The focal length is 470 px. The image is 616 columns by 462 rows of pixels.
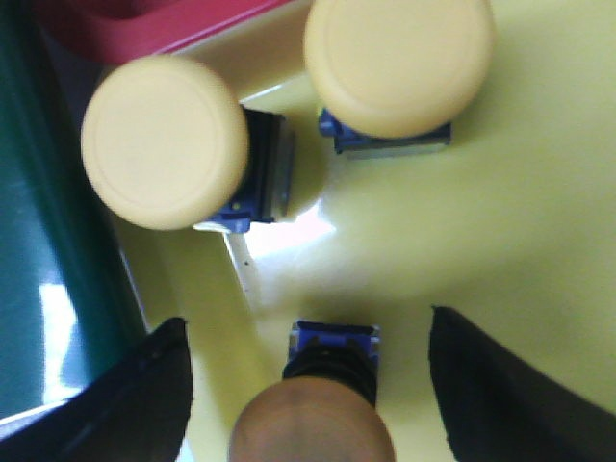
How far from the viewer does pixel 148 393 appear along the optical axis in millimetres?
87

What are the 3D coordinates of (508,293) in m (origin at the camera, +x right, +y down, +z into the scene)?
(0.072, 0.026, 0.169)

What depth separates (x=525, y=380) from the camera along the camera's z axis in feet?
0.264

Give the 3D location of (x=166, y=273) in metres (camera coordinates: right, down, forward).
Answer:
(-0.045, 0.018, 0.155)

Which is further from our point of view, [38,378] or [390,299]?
[390,299]

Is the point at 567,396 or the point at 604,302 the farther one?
the point at 604,302

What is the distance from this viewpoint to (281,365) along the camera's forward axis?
0.593ft

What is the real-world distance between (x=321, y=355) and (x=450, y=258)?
62mm

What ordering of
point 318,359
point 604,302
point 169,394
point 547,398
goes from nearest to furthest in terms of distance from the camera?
point 547,398
point 169,394
point 318,359
point 604,302

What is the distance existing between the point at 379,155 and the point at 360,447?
99mm

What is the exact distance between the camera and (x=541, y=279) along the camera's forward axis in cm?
16.7

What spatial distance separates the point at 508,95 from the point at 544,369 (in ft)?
0.317

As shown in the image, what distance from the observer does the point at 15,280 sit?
0.119 metres

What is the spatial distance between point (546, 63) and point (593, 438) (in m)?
0.140

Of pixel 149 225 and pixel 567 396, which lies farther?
pixel 149 225

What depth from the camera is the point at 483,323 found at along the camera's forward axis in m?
0.170

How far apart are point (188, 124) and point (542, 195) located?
0.126 meters

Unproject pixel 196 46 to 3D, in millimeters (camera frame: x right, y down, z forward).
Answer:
(-35, -56, 153)

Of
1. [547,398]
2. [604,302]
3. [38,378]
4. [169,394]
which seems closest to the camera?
[547,398]

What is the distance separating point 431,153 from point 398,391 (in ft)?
0.288

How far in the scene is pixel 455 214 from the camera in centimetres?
17.1

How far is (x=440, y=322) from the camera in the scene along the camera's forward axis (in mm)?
107

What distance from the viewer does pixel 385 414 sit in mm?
176
